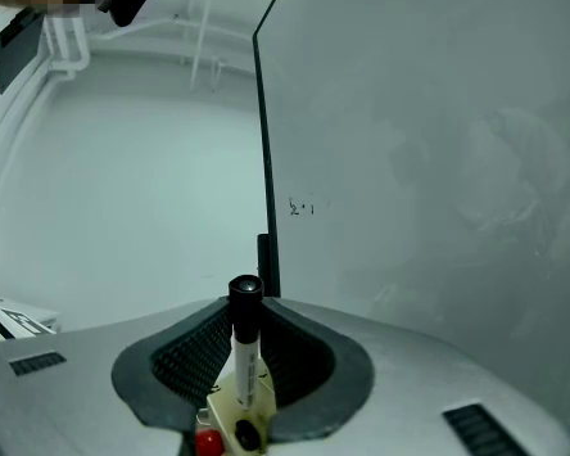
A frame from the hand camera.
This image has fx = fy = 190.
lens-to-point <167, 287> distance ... 129.9 centimeters
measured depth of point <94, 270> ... 103.1 centimeters
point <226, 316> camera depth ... 10.5 centimeters
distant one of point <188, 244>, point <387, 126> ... point <188, 244>
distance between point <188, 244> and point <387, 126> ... 155.7 centimeters
